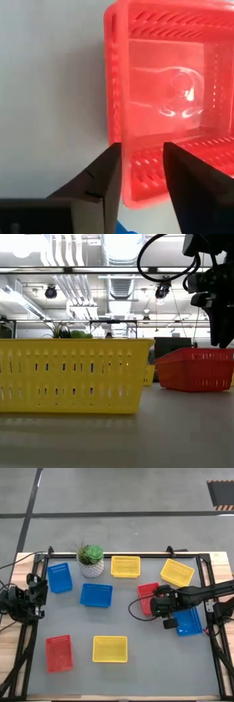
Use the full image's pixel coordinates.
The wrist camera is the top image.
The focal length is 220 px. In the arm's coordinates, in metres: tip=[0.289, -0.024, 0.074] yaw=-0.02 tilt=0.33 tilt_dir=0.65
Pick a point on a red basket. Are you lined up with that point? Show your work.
Red basket: pixel (204, 99)
Where the gripper would land: (118, 128)
Offset right in the image ≈ 0.085 m
Offset up in the image ≈ 0.021 m
Image right, in the arm's axes = (cos(yaw), sin(yaw)) = (cos(-0.02), sin(-0.02)) = (1.000, -0.020)
Image up, in the arm's axes = (-sin(yaw), cos(yaw)) = (0.020, 1.000)
Move = offset right × image right + offset up × image up = 0.085 × (1.000, -0.020) + 0.021 × (0.020, 1.000) = (0.085, 0.019) m
Goal = tip + move = (0.289, -0.024) + (0.085, 0.019) = (0.374, -0.005) m
Length of the move = √(0.085² + 0.019²) = 0.087 m
Lined up (within 0.02 m)? 0.087 ≥ 0.02, so no
